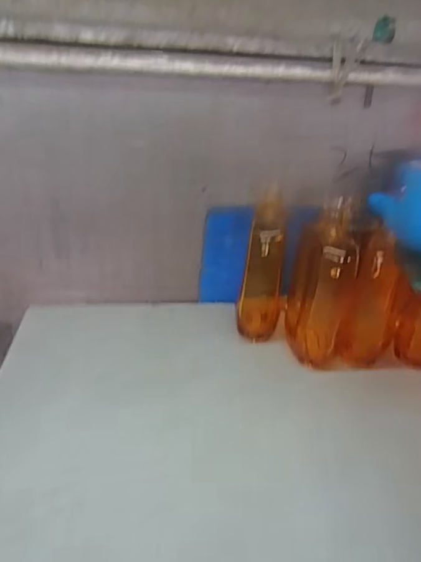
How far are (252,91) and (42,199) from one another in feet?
0.949

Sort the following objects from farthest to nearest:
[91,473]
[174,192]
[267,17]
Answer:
[174,192]
[267,17]
[91,473]

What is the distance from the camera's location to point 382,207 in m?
0.443

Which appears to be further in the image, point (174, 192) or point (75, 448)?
point (174, 192)

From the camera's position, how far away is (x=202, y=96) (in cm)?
52.3

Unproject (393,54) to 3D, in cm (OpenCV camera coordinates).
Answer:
(21.6, -26.7, 52.3)

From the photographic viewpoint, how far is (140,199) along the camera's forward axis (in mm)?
582

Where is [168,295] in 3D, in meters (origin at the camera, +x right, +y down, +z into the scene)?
(-0.061, 0.020, 0.642)

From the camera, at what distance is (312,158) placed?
580 mm

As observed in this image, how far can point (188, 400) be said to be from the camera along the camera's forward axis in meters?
0.469

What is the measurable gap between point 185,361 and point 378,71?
0.411m

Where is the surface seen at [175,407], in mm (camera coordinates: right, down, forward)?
(-36, 131, 459)

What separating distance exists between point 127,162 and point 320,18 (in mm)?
280

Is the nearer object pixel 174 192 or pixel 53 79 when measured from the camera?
pixel 53 79

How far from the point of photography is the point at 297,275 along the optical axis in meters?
0.546

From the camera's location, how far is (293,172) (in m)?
0.586

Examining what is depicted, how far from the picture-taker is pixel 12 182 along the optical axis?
0.535m

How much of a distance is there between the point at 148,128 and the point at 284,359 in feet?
1.074

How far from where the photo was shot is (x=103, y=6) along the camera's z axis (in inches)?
18.62

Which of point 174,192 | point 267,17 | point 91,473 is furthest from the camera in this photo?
point 174,192

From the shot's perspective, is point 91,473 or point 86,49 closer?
point 91,473

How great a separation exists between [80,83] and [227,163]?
0.197 m

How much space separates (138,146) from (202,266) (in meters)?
0.184
